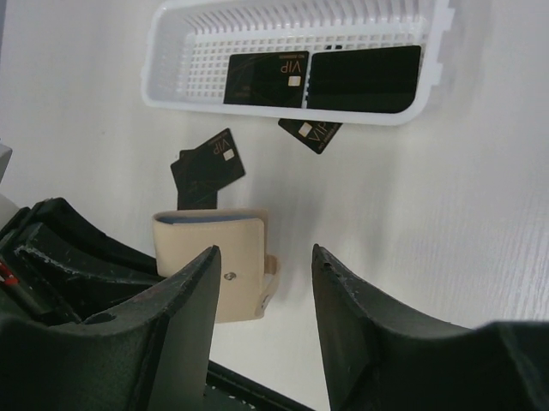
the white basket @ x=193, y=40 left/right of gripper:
Left
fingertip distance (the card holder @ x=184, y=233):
9 centimeters
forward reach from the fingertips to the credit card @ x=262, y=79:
21 centimeters
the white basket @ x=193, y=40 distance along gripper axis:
29 centimeters
